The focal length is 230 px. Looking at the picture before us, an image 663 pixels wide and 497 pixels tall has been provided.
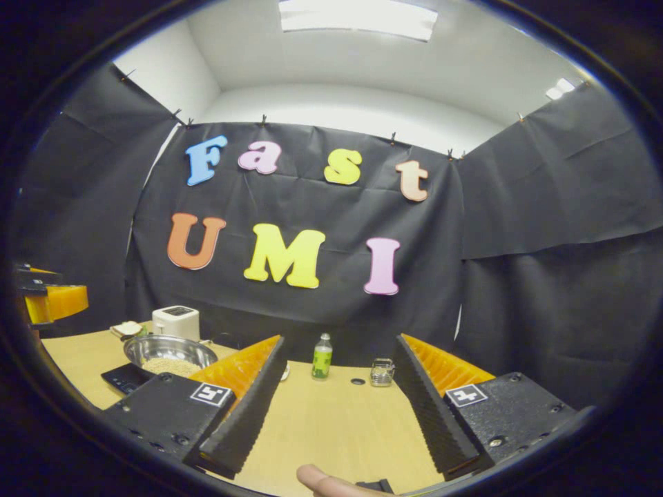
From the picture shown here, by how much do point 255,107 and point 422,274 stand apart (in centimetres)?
161.4

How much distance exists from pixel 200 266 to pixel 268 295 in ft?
1.234

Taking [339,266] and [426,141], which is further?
[426,141]

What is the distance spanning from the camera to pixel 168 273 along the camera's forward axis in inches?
34.20

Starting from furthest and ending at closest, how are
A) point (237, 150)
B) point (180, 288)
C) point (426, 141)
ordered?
point (426, 141)
point (237, 150)
point (180, 288)

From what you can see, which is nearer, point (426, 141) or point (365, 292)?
point (365, 292)

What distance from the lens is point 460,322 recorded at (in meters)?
0.939

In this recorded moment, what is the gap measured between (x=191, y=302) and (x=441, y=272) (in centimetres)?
126.4

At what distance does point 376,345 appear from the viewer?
96.2cm

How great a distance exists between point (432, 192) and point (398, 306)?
2.479 feet

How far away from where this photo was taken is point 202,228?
0.963 meters

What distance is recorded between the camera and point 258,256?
102.3 cm

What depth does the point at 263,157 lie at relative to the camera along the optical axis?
3.625 feet

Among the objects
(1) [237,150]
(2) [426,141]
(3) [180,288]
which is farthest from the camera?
(2) [426,141]

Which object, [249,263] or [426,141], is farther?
[426,141]

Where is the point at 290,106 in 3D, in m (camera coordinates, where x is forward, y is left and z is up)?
(1.257, 0.301, 1.148)

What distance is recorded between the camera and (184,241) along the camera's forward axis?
0.922 metres

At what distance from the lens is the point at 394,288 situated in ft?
3.353

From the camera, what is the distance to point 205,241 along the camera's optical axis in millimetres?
959

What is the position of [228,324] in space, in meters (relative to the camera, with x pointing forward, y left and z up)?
(0.921, 0.497, -0.405)

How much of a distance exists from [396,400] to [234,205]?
1.168 metres

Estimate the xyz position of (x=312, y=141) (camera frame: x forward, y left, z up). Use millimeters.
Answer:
(1207, 120, 739)

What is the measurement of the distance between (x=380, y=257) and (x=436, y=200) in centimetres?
51.0
